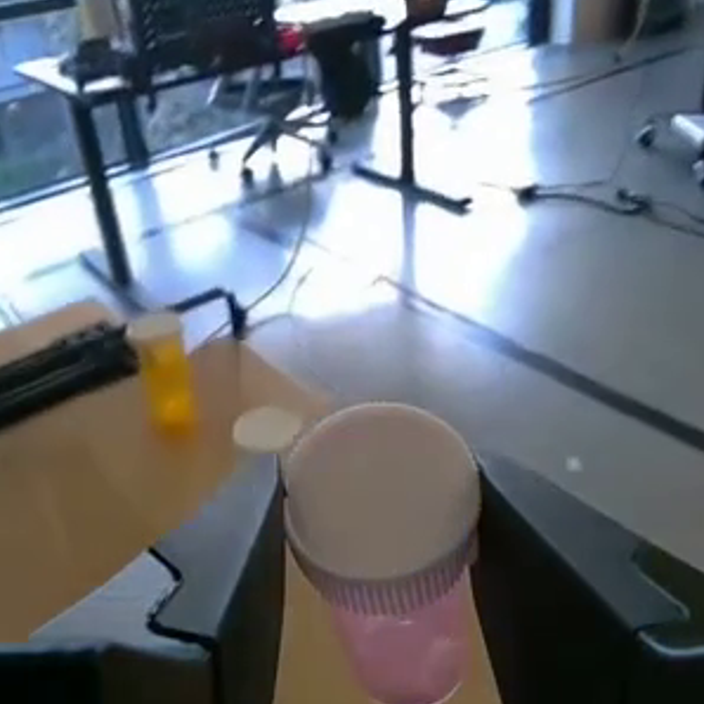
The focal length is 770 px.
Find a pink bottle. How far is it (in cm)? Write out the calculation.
Position in the image: (379, 468)
Opposite edges: (296, 558), (471, 558)
Size in the image = 471 - 296 = 175 px
True size ~ 2.1 cm
Distance = focal length * true size / size in the image = 770 * 2.1 / 175 = 9.2 cm
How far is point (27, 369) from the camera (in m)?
0.726
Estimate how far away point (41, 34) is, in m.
3.474
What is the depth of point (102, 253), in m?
3.089
